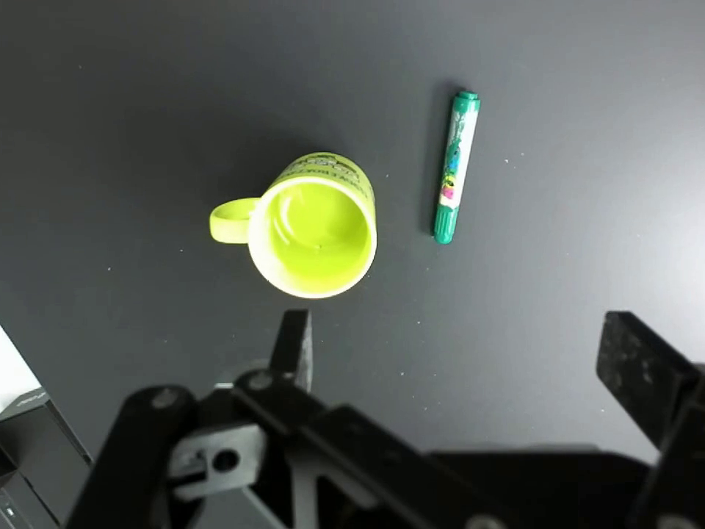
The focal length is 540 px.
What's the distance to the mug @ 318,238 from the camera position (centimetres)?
45.3
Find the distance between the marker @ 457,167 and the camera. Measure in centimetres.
41.4
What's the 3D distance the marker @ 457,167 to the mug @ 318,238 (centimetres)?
12.7
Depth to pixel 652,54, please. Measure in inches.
15.6
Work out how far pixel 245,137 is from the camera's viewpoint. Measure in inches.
17.0
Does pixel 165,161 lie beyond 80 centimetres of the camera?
No
